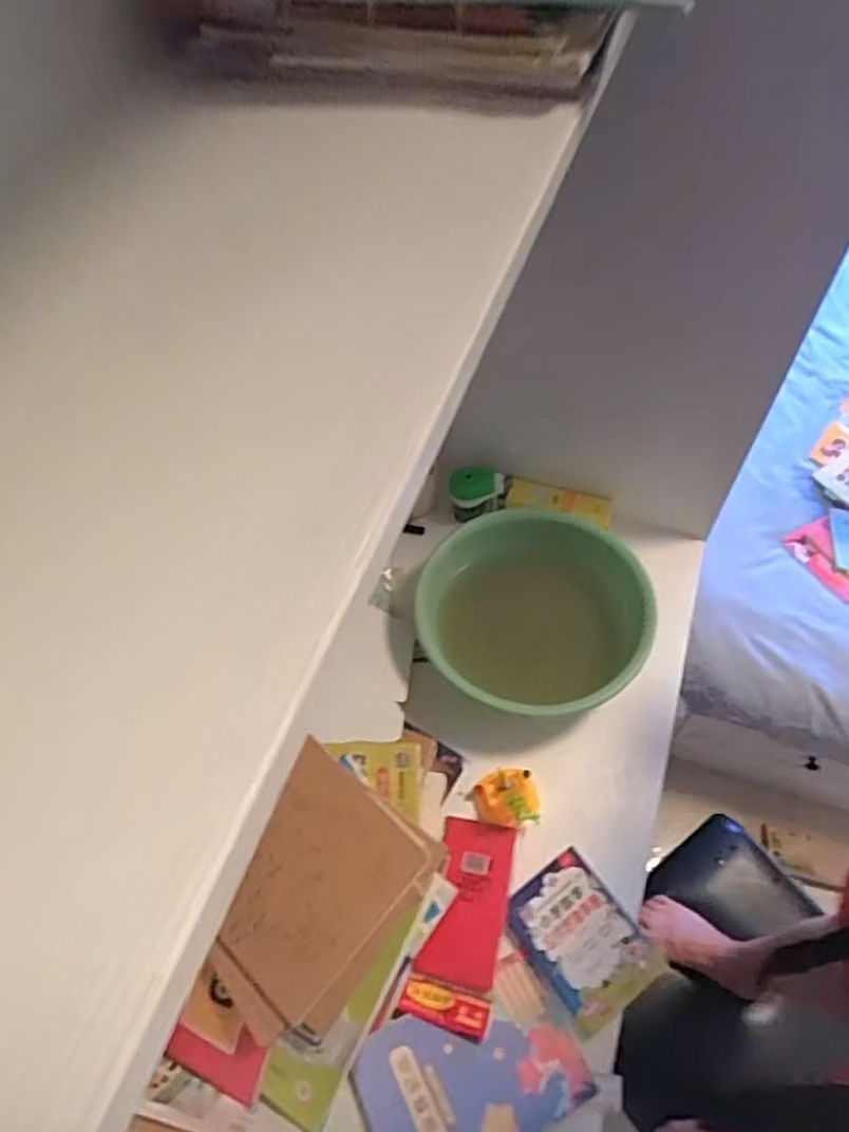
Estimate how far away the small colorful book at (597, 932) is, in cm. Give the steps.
Edges: (529, 879), (627, 1005)
Physical size ≈ 16.9 cm
Size in pixels = √((627 − 529)² + (1005 − 879)²) = 160 px
Focal length ≈ 710 px
Depth = focal length × physical size / size in pixels = 710 × 16.9 / 160 = 75.0 cm
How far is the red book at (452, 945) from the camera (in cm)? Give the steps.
Edges: (495, 824), (440, 1028)
Physical size ≈ 22.6 cm
Size in pixels = √((495 − 440)² + (1028 − 824)²) = 211 px
Depth = focal length × physical size / size in pixels = 710 × 22.6 / 211 = 76.0 cm
